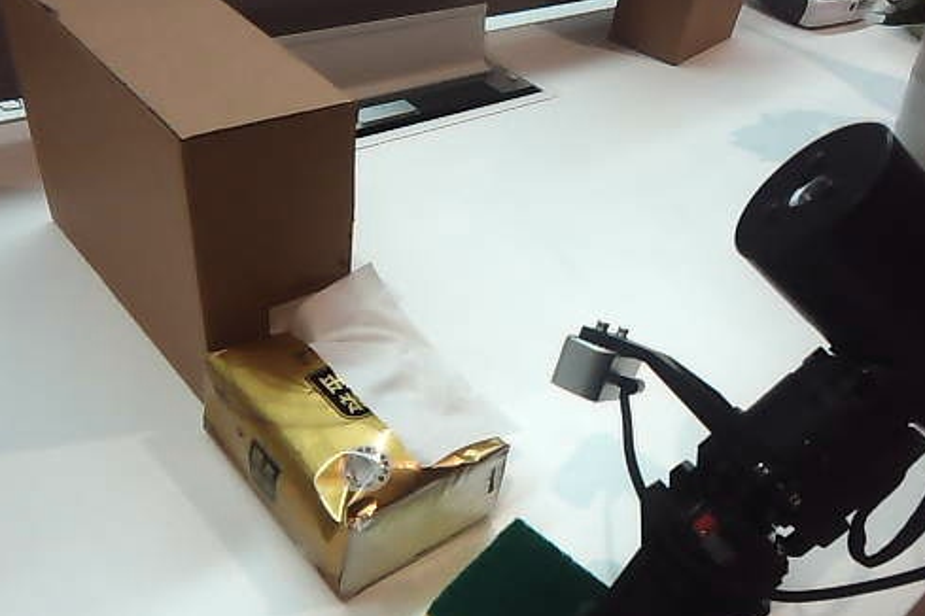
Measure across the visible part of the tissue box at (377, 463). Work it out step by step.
True size ≈ 13.5 cm
Endpoints: (277, 337), (439, 541)
Apparent size = √((439 - 277)² + (541 - 337)²) = 260 px
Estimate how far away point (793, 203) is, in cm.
29.9
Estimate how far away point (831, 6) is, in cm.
116.2
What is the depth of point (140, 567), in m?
0.409
